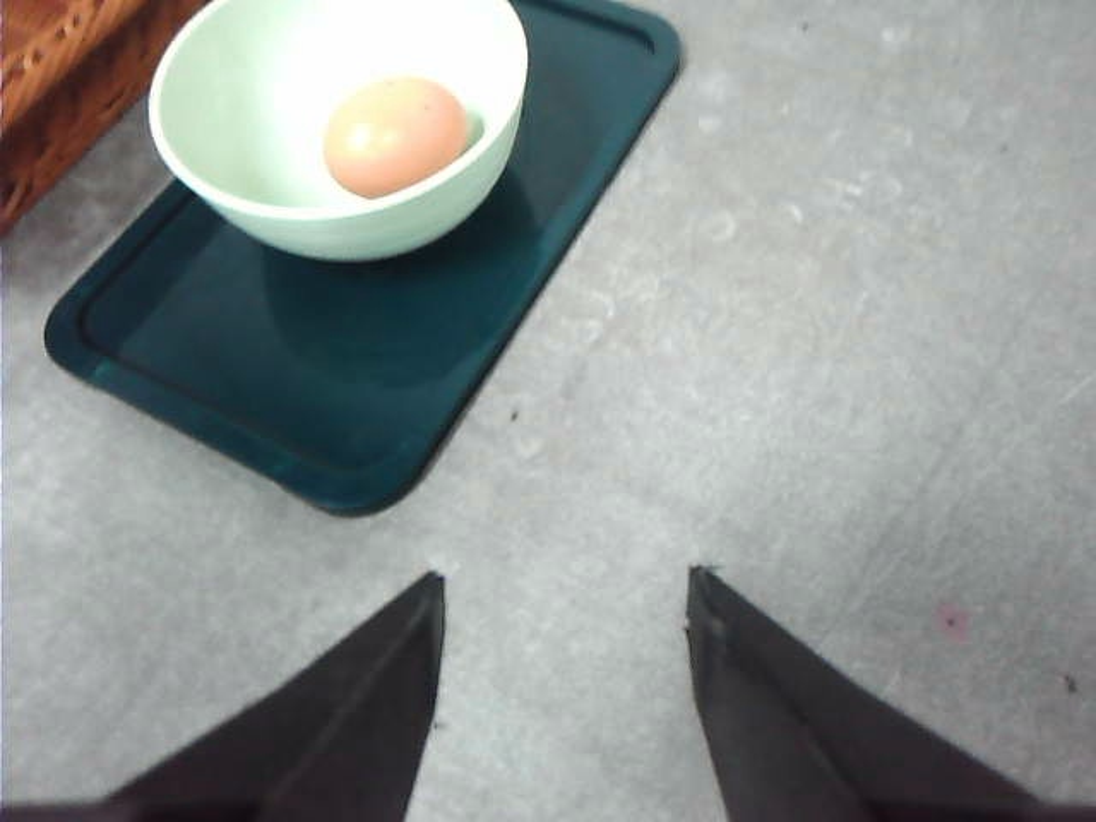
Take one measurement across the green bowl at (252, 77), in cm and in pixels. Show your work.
Actual size ≈ 12.3 cm
Opposite edges: (151, 130), (516, 130)
Size in pixels = 516 - 151 = 365 px
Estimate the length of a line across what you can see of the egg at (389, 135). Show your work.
Actual size ≈ 5.7 cm
Opposite edges: (327, 166), (458, 101)
Size in pixels = sqrt((458 - 327)^2 + (166 - 101)^2) = 146 px
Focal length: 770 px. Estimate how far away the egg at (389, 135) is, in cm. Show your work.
Depth = focal length * actual size / size in pixels = 770 * 5.7 / 146 = 30.1 cm
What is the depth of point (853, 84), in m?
0.35
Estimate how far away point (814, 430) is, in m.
0.28
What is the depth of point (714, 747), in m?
0.11
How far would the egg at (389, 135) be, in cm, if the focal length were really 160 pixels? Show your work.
Depth = focal length * actual size / size in pixels = 160 * 5.7 / 146 = 6.2 cm
